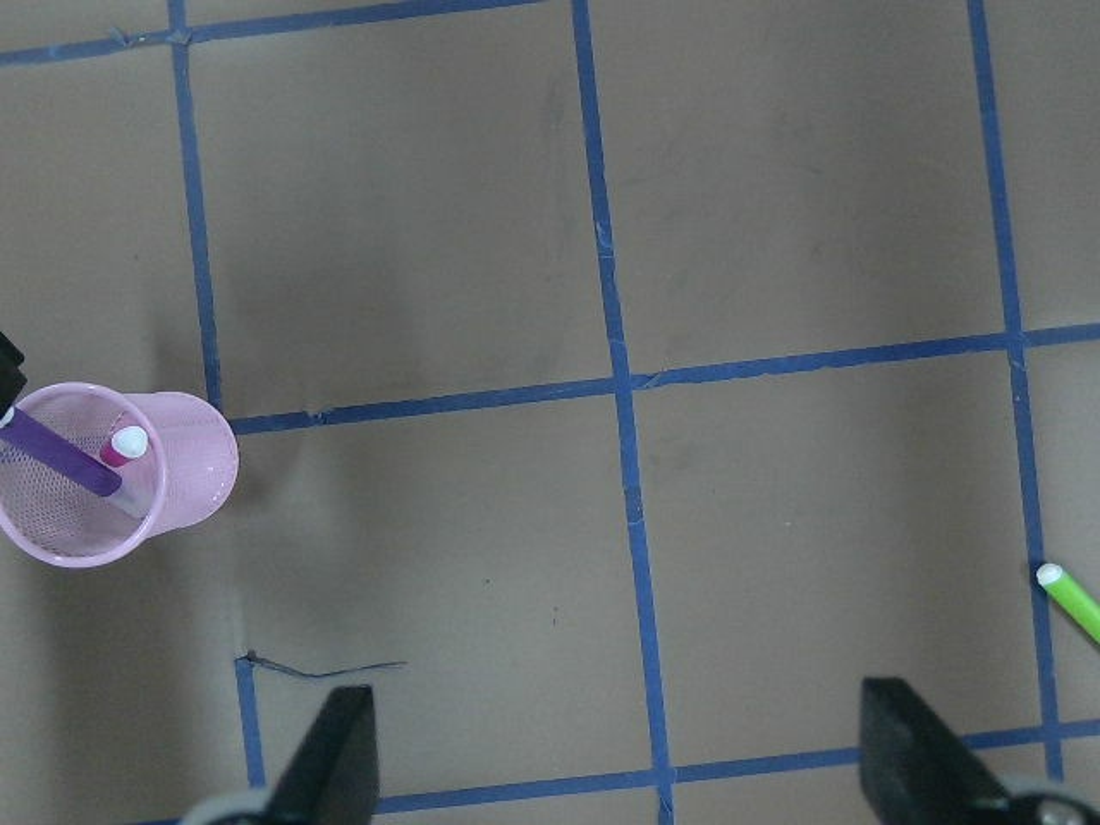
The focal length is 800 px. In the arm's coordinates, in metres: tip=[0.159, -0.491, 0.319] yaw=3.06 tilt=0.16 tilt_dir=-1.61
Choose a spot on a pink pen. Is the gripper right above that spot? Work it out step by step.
Pink pen: pixel (128, 446)
Going straight down, the gripper lands at: (580, 536)
Error right in the picture ≈ -0.210 m
Error up in the picture ≈ 0.058 m
Picture right, in the arm's axes = (cos(yaw), sin(yaw)) = (cos(3.06), sin(3.06)) = (-0.997, 0.082)
Picture up, in the arm's axes = (-sin(yaw), cos(yaw)) = (-0.082, -0.997)
Move = error right × picture right + error up × picture up = -0.210 × (-0.997, 0.082) + 0.058 × (-0.082, -0.997) = (0.205, -0.075) m
New position = tip + move = (0.159, -0.491) + (0.205, -0.075) = (0.364, -0.566) m
Length of the move = √(0.205² + (-0.075)²) = 0.218 m
Lined up (within 0.02 m)? 0.218 ≥ 0.02, so no
